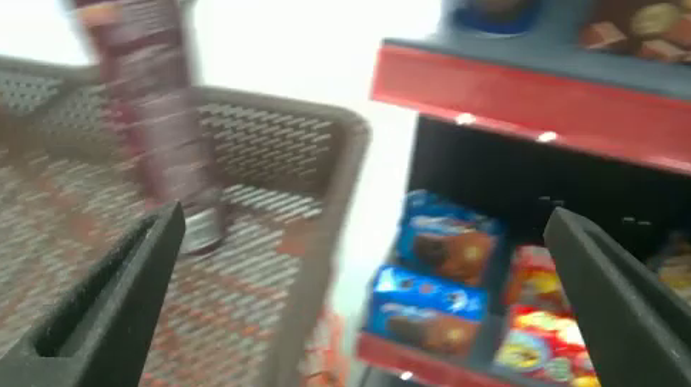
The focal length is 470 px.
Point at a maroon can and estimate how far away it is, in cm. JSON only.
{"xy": [130, 14], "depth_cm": 21.3}
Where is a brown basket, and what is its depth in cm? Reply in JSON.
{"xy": [6, 204], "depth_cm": 40.8}
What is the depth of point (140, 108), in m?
0.24
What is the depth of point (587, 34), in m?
0.31
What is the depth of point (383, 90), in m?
0.34
